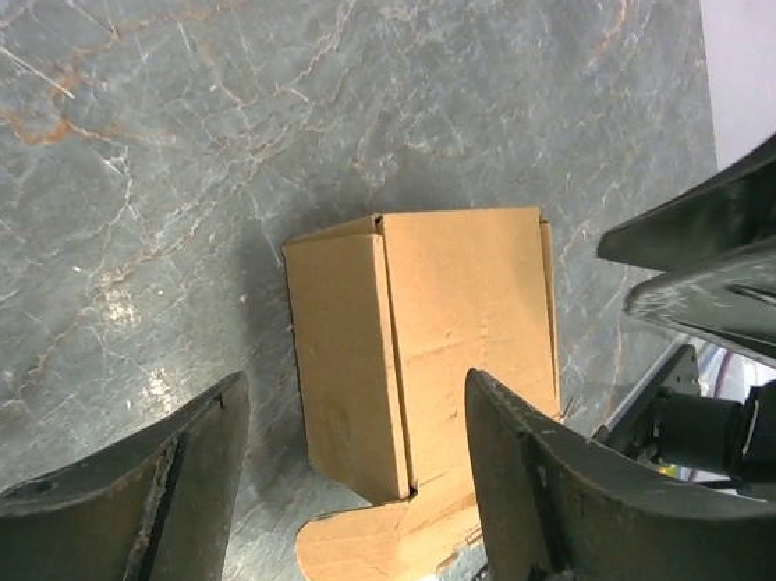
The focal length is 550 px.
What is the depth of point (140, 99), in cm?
19.4
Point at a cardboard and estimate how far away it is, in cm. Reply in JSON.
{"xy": [407, 300], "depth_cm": 19.8}
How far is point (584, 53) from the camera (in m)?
0.395
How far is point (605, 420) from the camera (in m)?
0.435
